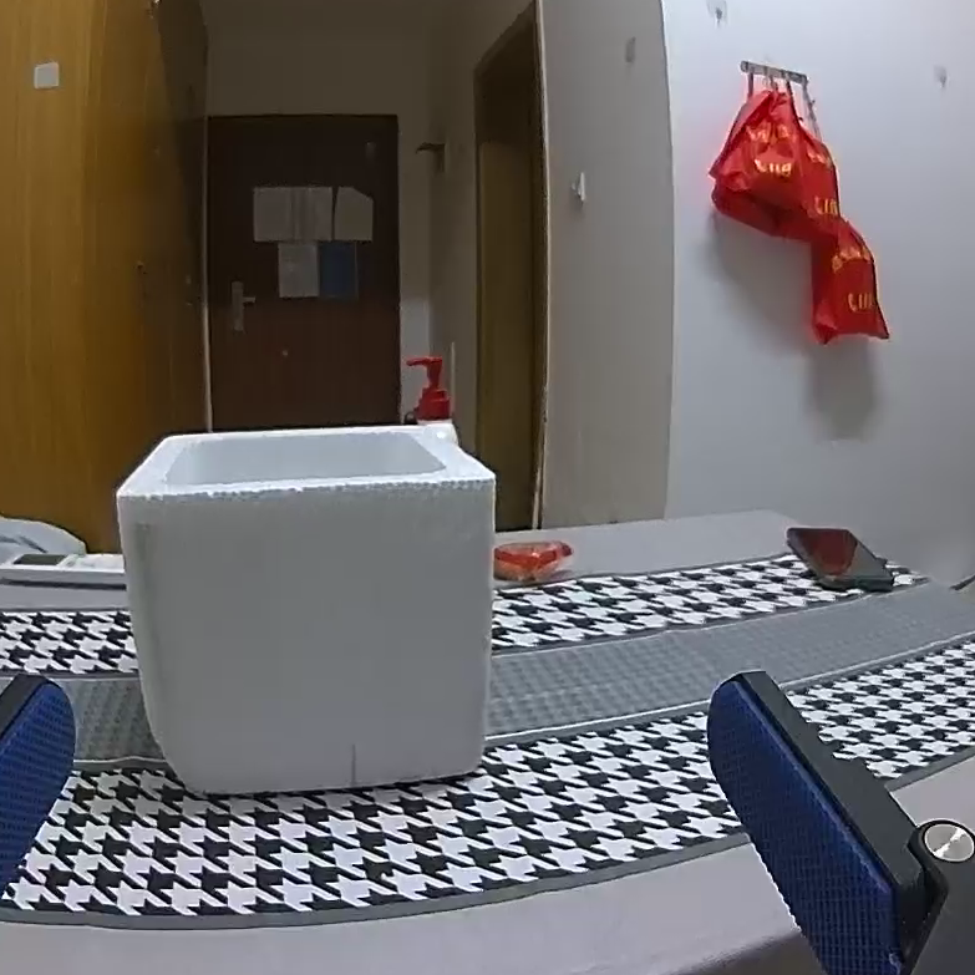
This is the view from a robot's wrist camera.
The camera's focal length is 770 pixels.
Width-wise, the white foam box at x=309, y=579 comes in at 16.9 centimetres.
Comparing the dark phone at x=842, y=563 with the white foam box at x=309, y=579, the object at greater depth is the dark phone.
